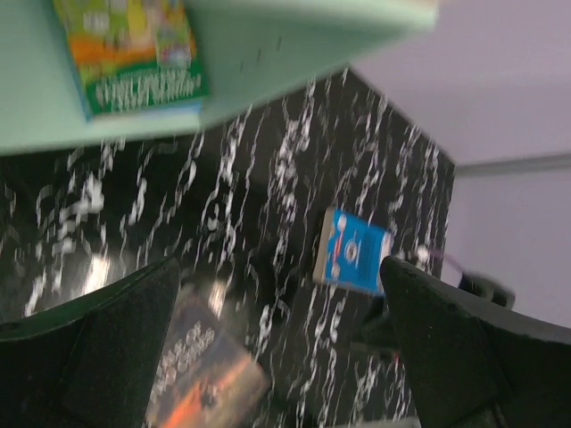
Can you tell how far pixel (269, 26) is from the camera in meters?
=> About 0.322m
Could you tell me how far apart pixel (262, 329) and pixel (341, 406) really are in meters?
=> About 0.270m
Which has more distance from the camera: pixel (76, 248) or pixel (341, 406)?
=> Pixel (341, 406)
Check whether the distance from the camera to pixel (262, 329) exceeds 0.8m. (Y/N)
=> N
